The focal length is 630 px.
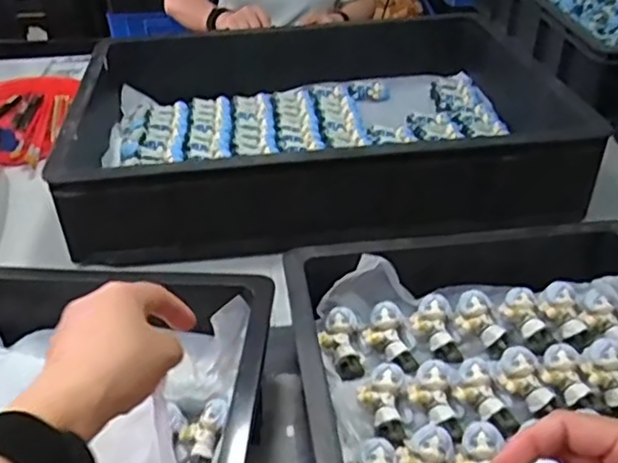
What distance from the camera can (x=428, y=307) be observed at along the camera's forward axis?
55.1cm

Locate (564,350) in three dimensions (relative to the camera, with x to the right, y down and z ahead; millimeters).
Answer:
(198, 92, 499)

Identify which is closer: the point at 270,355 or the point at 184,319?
the point at 184,319

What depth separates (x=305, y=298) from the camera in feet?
1.64

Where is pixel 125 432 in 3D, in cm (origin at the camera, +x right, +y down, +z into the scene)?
(-12.8, 14.0, 44.0)

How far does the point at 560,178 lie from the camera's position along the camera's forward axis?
64.2 centimetres

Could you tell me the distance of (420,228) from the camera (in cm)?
71.6

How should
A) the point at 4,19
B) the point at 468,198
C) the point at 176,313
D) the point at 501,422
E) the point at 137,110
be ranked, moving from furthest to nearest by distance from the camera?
the point at 4,19 → the point at 137,110 → the point at 468,198 → the point at 501,422 → the point at 176,313

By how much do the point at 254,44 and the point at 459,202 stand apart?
45.0 centimetres

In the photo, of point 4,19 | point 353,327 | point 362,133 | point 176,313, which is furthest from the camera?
point 4,19

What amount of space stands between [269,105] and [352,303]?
0.44m

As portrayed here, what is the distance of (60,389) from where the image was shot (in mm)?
273

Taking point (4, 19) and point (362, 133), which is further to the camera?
point (4, 19)

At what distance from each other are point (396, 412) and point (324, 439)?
0.09 m

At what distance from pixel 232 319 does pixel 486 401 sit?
207 millimetres

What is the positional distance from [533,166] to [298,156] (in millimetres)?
237

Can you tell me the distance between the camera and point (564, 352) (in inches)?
19.65

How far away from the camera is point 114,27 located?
218.7cm

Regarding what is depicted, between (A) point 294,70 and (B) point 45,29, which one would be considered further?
(B) point 45,29

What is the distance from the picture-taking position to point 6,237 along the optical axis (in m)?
0.72

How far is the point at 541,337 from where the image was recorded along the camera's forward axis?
529 millimetres

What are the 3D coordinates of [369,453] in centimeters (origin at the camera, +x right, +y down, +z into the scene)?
(4.1, 15.0, 43.3)

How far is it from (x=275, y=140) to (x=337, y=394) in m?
0.43
